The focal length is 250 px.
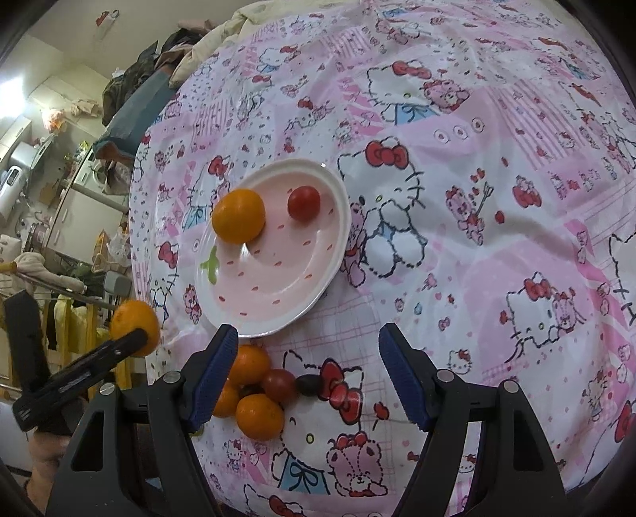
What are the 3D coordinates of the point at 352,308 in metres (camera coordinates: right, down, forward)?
(0.035, 0.034, 0.189)

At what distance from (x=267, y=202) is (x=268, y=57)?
40.8 centimetres

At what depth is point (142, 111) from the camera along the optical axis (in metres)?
0.439

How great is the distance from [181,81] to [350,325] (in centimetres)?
88.9

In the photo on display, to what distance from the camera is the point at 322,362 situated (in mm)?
194

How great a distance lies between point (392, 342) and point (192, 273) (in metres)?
0.283

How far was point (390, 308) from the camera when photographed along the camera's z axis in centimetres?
17.5

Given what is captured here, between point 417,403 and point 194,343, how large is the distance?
27.4 centimetres

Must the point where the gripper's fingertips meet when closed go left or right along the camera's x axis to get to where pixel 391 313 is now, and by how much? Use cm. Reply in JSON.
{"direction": "right", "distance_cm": 6.1}

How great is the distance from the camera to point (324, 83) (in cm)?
29.3

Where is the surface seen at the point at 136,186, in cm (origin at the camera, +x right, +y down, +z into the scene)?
(-37.6, -17.2, 42.0)

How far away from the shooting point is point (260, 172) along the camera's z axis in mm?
282

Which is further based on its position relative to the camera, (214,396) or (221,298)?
(221,298)

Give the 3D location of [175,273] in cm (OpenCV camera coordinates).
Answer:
(-19.2, 1.1, 31.7)

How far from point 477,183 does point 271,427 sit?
0.888 feet

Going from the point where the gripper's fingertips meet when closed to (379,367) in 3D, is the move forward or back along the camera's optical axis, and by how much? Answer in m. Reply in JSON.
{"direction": "forward", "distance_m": 0.033}

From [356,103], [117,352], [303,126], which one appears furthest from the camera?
[303,126]

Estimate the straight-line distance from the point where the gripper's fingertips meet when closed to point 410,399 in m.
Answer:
0.067

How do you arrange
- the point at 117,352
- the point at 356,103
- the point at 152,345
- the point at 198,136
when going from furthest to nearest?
the point at 198,136
the point at 356,103
the point at 152,345
the point at 117,352

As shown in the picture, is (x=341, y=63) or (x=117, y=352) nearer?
(x=117, y=352)

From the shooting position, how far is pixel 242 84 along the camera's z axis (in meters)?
0.387

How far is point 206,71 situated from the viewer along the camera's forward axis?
18.63 inches

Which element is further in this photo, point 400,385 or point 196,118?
point 196,118

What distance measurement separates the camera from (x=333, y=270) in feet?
0.608

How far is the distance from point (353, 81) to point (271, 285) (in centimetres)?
29.5

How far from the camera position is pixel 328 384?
182mm

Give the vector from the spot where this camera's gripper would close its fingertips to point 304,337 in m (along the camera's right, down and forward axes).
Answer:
(-0.004, 0.027, 0.080)
